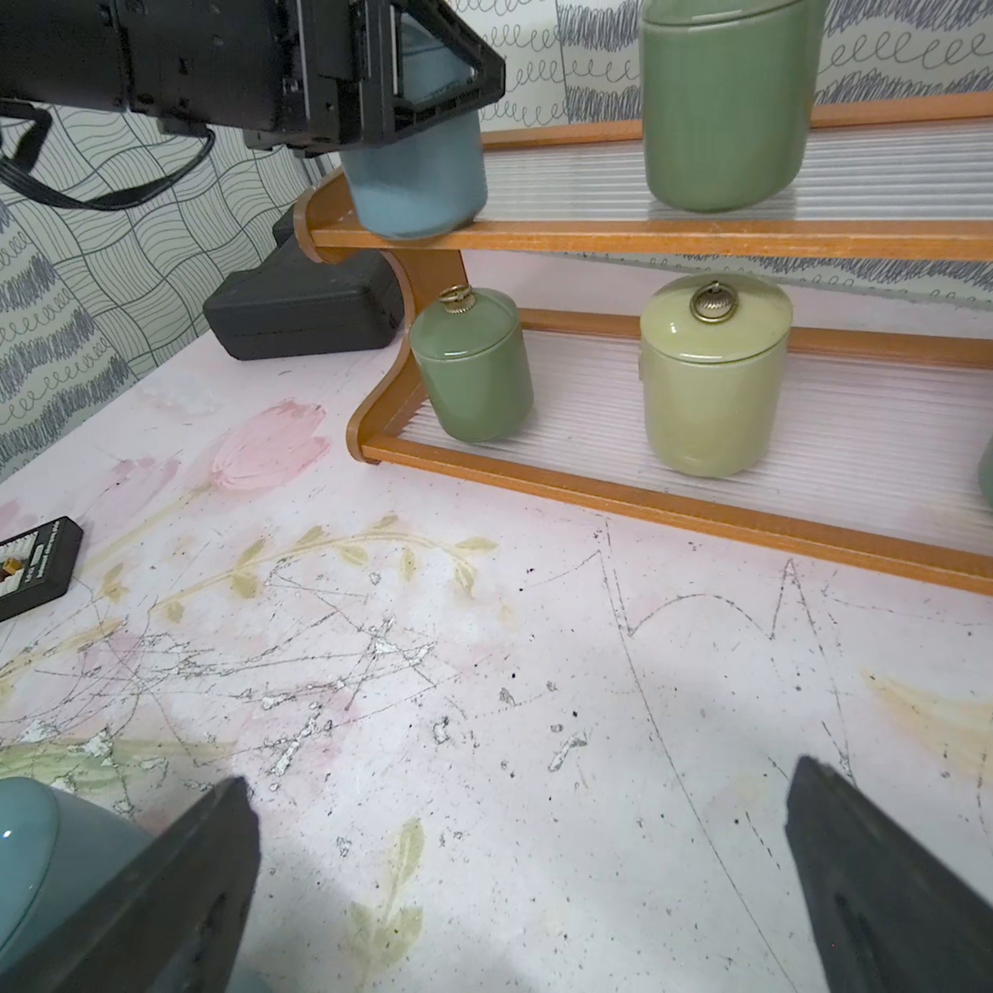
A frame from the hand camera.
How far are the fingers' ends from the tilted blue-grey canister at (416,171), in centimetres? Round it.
28 cm
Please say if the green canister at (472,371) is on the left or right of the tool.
left
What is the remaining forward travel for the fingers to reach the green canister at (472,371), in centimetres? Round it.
28 cm
